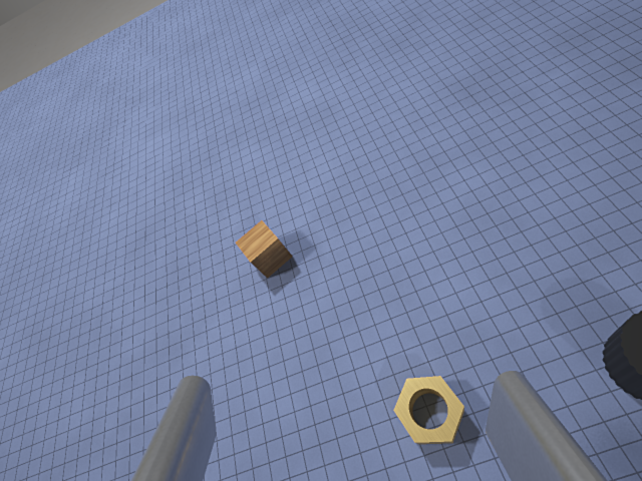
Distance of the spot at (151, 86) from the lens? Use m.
Close to 0.524 metres.
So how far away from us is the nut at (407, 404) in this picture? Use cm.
That's 20.8 centimetres.
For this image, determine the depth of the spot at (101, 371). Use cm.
Somewhere near 30.9 centimetres.
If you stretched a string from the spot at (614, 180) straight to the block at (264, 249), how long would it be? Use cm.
Around 24.1 centimetres.
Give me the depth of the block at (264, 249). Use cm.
Looks like 27.9 centimetres.
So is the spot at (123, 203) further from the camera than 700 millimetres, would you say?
nope
